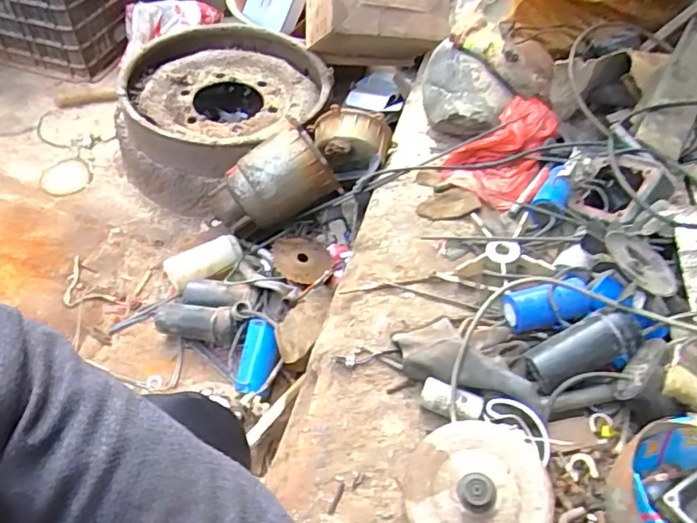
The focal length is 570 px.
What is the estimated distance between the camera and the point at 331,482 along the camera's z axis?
62.3 cm

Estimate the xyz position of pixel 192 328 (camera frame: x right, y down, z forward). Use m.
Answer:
(-0.235, 0.101, 0.854)

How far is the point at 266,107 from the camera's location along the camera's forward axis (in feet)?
3.81

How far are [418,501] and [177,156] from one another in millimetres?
734

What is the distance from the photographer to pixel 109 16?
1.37m

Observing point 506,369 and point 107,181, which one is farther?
point 107,181

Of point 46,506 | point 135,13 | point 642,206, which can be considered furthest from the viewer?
point 135,13

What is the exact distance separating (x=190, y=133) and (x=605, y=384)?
0.82 m

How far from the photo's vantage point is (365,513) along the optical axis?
59.3cm

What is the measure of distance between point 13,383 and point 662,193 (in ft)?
2.51

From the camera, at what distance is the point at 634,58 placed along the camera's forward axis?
33.20 inches

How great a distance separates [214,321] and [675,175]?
67.8cm

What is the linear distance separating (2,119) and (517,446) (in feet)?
4.11

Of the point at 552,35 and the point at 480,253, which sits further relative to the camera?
the point at 552,35

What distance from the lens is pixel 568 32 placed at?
101.4 centimetres

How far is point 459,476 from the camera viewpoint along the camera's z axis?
582 millimetres

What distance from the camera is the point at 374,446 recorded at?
64.1 cm

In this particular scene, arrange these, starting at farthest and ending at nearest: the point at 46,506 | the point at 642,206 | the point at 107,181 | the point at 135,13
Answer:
the point at 135,13, the point at 107,181, the point at 642,206, the point at 46,506

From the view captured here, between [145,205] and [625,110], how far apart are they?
2.851 feet

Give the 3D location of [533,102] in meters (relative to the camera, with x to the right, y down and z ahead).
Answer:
(0.303, -0.259, 0.925)

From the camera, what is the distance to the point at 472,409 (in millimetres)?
633

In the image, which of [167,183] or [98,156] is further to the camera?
[98,156]

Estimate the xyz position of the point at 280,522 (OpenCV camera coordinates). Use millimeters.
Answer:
(-32, 125, 272)
